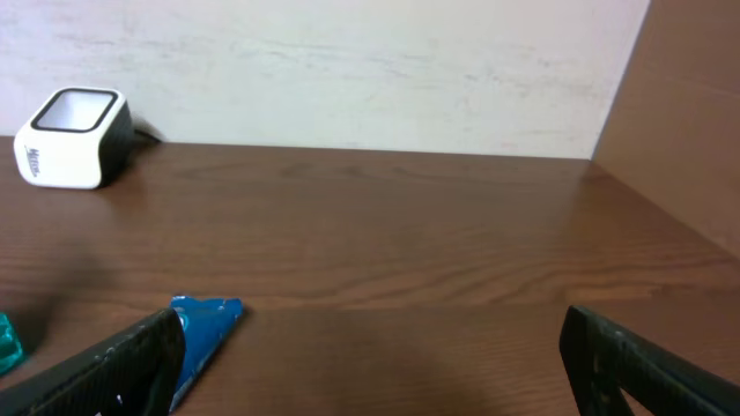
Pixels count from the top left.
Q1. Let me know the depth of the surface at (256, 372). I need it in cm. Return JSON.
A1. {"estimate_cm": 25.9}

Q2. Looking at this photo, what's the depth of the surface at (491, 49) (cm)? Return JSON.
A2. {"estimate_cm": 57.3}

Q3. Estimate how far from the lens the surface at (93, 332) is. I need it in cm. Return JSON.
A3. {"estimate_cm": 27.4}

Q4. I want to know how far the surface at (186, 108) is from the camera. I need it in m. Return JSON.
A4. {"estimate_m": 0.548}

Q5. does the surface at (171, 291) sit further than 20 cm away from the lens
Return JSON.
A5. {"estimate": true}

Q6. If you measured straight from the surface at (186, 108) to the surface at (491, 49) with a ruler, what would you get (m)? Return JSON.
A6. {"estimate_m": 0.467}

